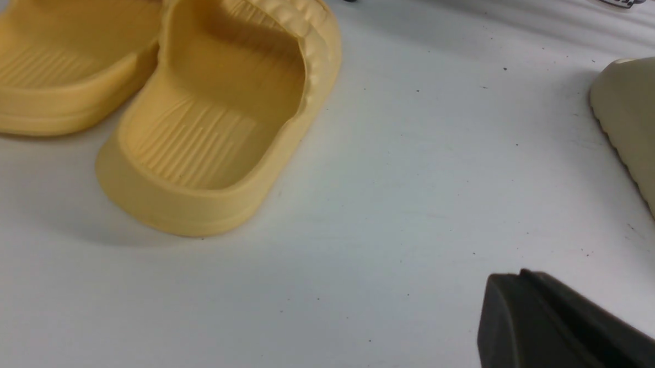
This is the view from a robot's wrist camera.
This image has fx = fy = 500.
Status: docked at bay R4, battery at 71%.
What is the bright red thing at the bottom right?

It's black, not red.

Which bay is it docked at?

Bay R4

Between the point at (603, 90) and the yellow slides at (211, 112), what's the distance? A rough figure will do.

33 cm

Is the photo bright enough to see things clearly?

Yes, the scene is evenly lit and the main objects are clear, though the image is slightly soft.

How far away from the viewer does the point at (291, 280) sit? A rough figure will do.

24 cm

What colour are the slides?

Yellow

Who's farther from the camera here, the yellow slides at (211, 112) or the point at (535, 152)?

The point at (535, 152)

